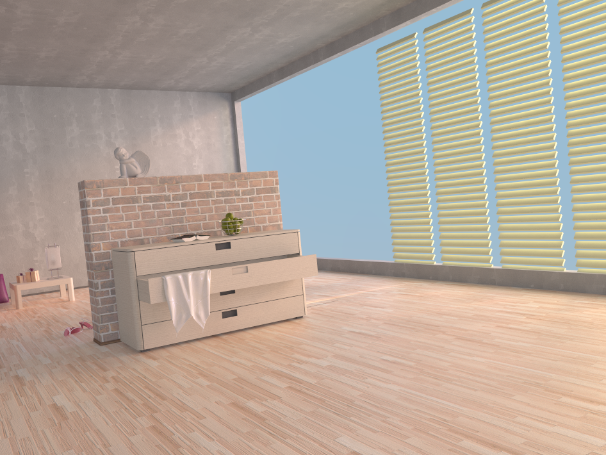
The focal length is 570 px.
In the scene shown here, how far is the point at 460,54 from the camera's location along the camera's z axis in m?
4.66

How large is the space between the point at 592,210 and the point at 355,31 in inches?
118

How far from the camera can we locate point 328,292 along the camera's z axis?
494 centimetres

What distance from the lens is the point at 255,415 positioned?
215 centimetres

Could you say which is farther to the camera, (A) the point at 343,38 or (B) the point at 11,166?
(B) the point at 11,166

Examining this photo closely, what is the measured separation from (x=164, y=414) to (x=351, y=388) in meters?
0.76

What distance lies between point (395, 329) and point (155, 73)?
4710mm

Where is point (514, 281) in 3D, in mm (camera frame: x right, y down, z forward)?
(1632, 419, 4382)

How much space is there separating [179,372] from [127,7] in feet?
10.2

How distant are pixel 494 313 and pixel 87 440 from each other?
2479 mm

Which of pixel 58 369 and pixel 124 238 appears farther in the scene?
pixel 124 238

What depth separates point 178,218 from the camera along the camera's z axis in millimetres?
3915

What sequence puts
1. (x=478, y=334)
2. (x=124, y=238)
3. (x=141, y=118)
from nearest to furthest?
(x=478, y=334) < (x=124, y=238) < (x=141, y=118)

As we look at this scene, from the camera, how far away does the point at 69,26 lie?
486 centimetres

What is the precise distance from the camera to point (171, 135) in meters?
7.69

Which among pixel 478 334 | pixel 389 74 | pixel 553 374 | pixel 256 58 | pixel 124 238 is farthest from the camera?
pixel 256 58

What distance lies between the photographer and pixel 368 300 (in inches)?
173

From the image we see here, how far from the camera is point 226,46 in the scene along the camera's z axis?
5845 mm

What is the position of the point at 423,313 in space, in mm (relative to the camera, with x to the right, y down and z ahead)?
(789, 563, 3707)

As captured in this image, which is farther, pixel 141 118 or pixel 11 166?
pixel 141 118

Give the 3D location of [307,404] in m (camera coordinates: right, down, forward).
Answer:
(0.02, 0.69, 2.21)

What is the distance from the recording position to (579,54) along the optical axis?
12.5 ft

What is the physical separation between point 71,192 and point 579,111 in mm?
5682
